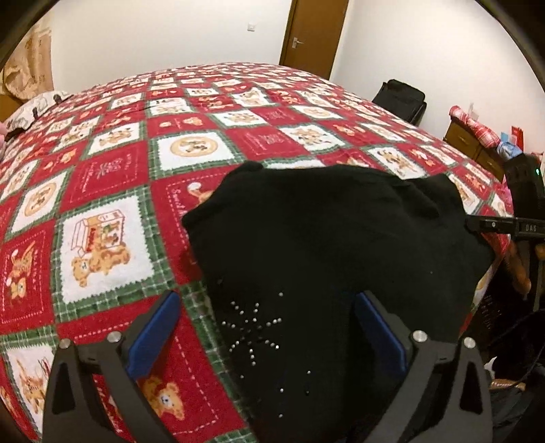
Question: From this vantage point, how far off is pixel (301, 160) (centimetres)?
Answer: 22.1

Question: What is the depth value of pixel (213, 268) (centimetres)?
Answer: 10.2

Question: Along the viewing direction, how far away is pixel (157, 294) (centimetres)?
Answer: 10.4

Question: Length of the straight line joining pixel (301, 160) and pixel (275, 161) (centimetres)?
Answer: 3.4

